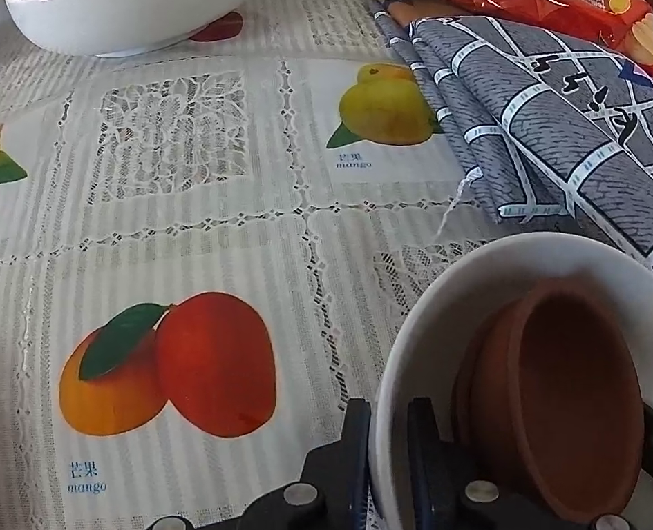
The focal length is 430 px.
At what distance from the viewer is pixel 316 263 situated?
0.168 meters

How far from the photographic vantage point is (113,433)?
0.127 m

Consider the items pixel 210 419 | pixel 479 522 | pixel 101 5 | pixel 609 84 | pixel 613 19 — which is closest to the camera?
pixel 479 522

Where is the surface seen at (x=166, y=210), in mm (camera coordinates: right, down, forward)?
(-70, -24, 174)

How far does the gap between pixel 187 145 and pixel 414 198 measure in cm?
11.2

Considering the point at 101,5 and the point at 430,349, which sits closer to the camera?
the point at 430,349

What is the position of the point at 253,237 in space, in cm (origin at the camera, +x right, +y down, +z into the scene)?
(-3.0, -1.2, 17.1)

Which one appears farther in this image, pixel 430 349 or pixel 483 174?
pixel 483 174

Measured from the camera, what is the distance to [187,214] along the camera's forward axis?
0.571 feet

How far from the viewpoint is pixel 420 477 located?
0.251 feet

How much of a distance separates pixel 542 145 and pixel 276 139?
0.398 feet

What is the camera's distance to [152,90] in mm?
210

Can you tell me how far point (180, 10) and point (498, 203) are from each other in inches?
7.79

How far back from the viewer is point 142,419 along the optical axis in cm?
13.1

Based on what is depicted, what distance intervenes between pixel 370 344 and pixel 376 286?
24 millimetres

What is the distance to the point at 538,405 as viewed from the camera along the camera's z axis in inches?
4.30

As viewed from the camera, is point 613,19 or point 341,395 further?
point 613,19

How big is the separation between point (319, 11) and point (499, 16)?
0.144 m

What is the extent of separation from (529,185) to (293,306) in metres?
0.115

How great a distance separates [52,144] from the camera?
188mm

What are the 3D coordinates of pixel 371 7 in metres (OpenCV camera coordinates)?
(0.027, -0.200, 0.285)

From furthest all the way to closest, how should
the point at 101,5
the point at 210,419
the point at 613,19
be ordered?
the point at 613,19
the point at 101,5
the point at 210,419

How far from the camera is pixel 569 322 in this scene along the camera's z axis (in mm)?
109
